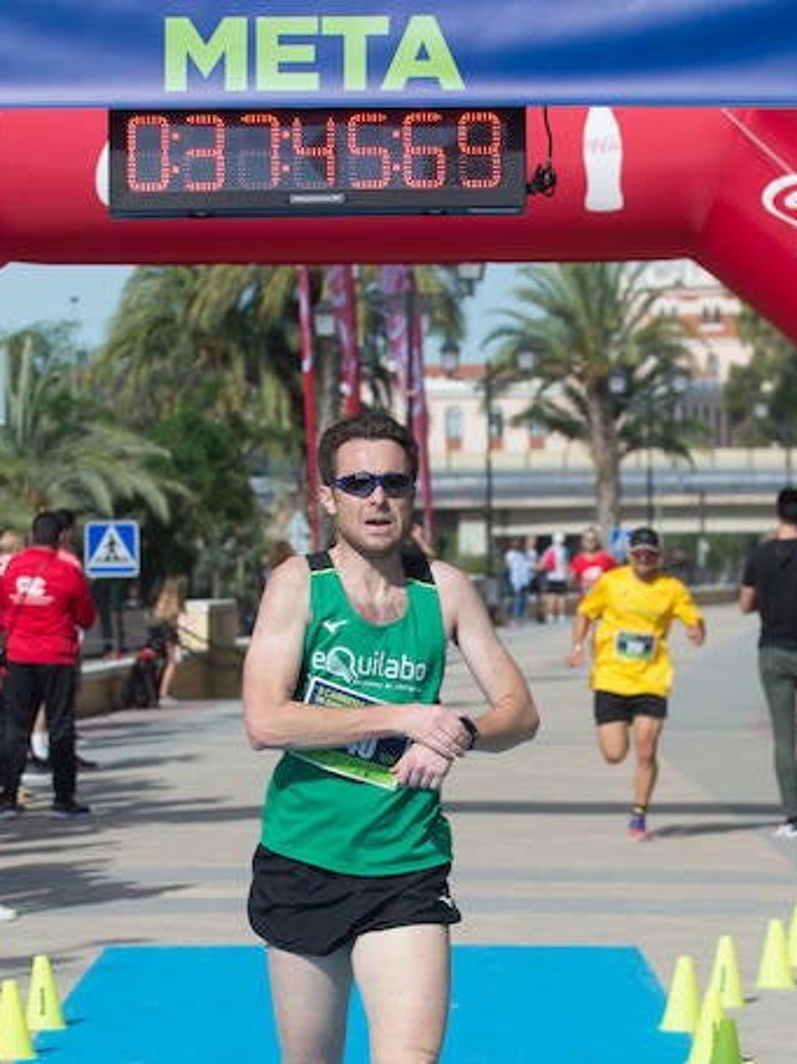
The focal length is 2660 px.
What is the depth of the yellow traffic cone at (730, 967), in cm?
1028.9
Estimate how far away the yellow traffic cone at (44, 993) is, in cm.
998.4
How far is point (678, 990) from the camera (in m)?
9.891
